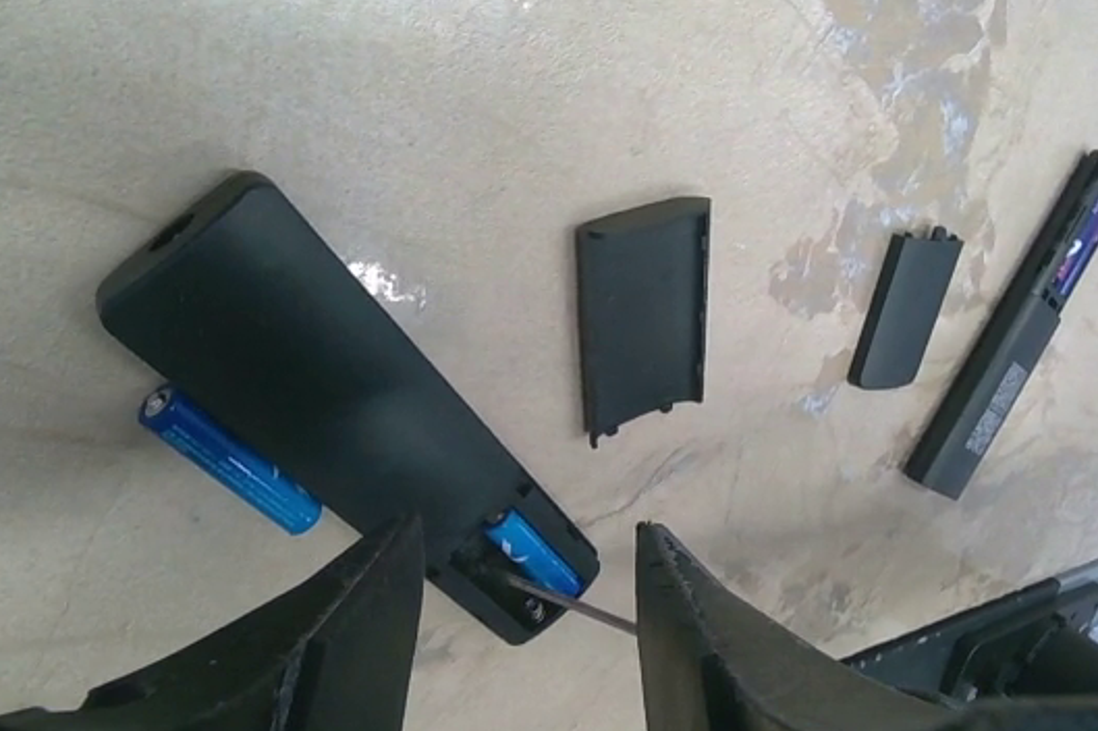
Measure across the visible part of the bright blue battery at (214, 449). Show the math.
Actual span ≈ 4.3 cm
Opposite edges: (147, 397), (313, 526)
Span in pixels = √((313 − 147)² + (526 − 397)²) = 210 px
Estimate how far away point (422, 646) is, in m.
0.22
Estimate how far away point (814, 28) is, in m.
0.21
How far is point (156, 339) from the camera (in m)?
0.14
